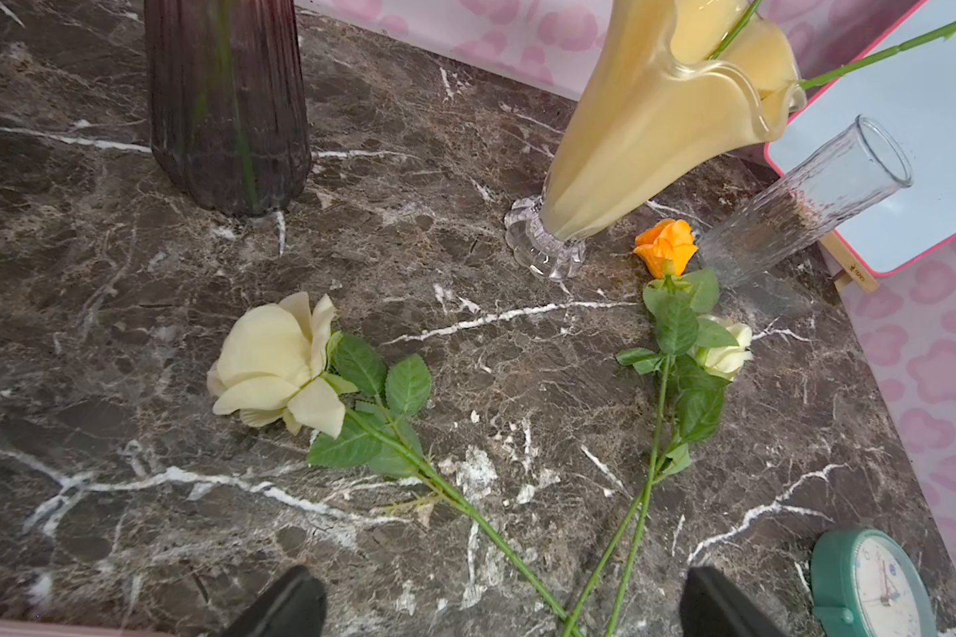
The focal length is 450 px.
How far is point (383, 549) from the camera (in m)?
0.296
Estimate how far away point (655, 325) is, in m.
0.478
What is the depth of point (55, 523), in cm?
23.5
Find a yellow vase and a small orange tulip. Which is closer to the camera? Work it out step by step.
Yellow vase: pixel (670, 109), depth ≈ 26.8 cm
Small orange tulip: pixel (666, 248), depth ≈ 48.0 cm
Depths: 26.8 < 48.0
Closer: yellow vase
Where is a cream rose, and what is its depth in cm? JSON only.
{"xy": [265, 381], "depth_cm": 26.0}
